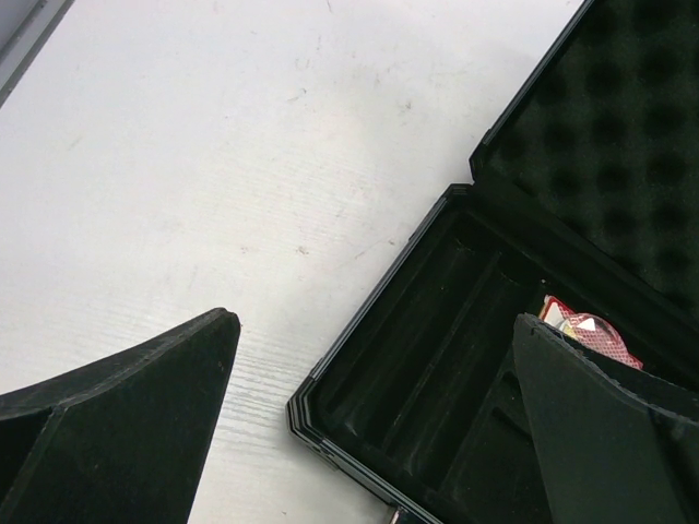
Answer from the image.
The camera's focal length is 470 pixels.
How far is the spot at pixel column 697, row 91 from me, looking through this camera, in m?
0.30 m, roughly.
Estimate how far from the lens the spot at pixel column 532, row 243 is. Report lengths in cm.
About 35 cm.
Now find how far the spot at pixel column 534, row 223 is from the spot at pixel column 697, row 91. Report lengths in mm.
About 136 mm, straight-line.
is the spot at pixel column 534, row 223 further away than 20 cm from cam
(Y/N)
Y
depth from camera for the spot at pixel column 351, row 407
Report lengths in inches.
I'd say 12 in.
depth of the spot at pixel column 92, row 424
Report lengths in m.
It's roughly 0.08 m from the lens.
